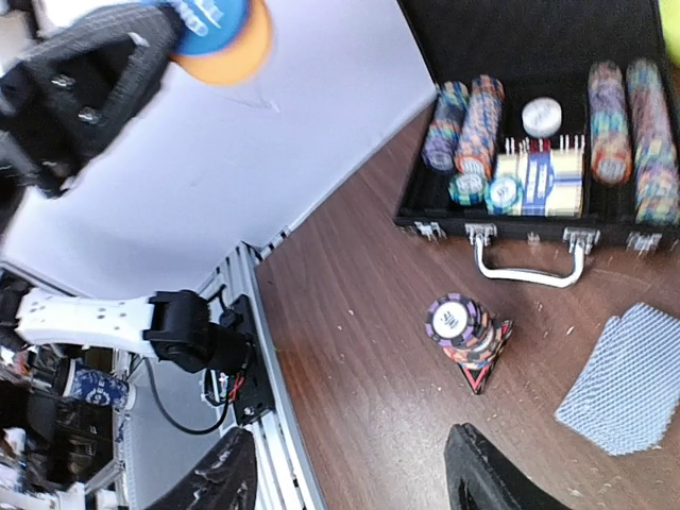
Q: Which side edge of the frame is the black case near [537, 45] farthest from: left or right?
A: left
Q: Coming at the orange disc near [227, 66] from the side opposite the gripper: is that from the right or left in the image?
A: left
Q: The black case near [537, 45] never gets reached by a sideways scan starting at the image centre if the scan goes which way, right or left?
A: left
